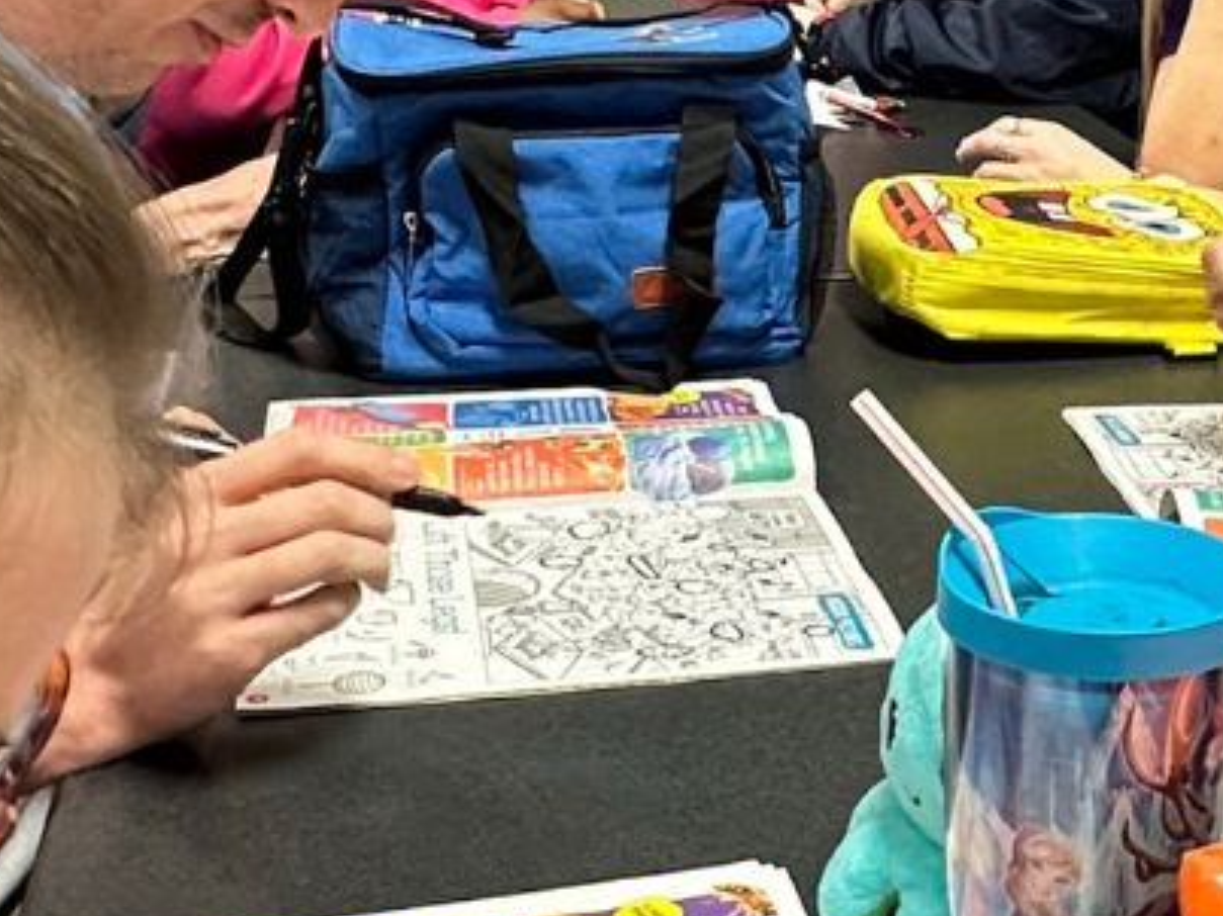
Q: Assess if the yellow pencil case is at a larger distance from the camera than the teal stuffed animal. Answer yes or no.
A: Yes
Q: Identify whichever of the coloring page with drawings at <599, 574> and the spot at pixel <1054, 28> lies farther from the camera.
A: The spot at pixel <1054, 28>
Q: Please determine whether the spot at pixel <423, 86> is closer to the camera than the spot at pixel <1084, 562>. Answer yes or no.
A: No
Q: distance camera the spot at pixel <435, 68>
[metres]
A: 1.40 m
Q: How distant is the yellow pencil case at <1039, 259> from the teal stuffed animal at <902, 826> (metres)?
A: 0.62 m
